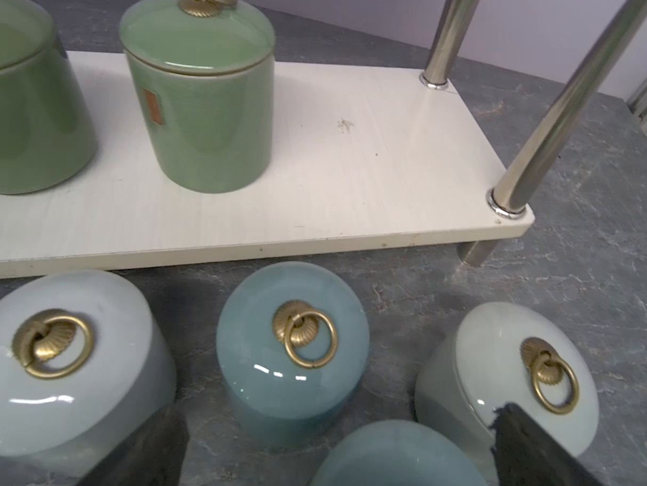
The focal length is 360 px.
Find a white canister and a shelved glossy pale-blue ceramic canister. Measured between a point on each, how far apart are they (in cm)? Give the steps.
White canister: pixel (60, 373), depth ≈ 13.8 cm
Shelved glossy pale-blue ceramic canister: pixel (291, 382), depth ≈ 15.9 cm
Gap across the image ≈ 8.7 cm
Depth gap = 15.9 - 13.8 = 2.1 cm
Total distance = √(gap across the image² + depth gap²) = √(8.7² + 2.1²) = 8.9 cm
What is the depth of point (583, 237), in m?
0.372
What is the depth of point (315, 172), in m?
0.266
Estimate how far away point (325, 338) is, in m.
0.169
